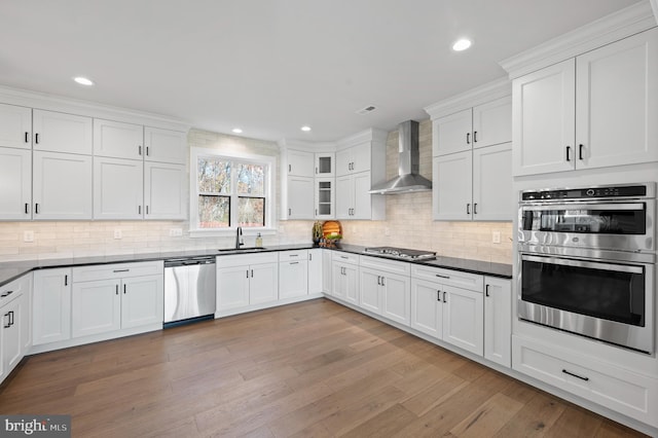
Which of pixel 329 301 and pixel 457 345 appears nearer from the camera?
pixel 457 345

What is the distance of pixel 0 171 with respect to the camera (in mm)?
3057

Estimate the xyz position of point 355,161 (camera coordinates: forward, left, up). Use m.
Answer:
(4.83, -0.43, 0.94)

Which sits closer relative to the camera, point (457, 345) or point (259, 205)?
point (457, 345)

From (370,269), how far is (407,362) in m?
1.39

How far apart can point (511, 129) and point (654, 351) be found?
197cm

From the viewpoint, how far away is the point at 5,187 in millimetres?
3088

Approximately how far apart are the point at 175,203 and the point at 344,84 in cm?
277

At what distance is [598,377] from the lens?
2.04 meters

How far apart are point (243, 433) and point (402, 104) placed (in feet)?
11.5

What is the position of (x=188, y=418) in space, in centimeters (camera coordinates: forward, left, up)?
(205, 98, -140)

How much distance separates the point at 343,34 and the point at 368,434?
9.12ft

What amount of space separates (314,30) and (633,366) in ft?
10.3

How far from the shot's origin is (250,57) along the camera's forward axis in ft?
8.14

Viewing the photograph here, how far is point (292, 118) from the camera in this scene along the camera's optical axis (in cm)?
402

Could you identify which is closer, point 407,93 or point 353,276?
point 407,93

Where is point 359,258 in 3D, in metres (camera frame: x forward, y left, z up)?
(4.26, -0.44, -0.58)

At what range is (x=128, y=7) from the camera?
6.21 ft

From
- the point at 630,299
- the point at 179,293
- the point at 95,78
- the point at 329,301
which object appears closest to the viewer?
the point at 630,299

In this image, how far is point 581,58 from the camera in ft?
7.09

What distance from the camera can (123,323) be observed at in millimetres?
3408

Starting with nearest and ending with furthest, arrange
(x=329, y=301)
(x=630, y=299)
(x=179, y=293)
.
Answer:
(x=630, y=299)
(x=179, y=293)
(x=329, y=301)

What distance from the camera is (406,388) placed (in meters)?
2.42
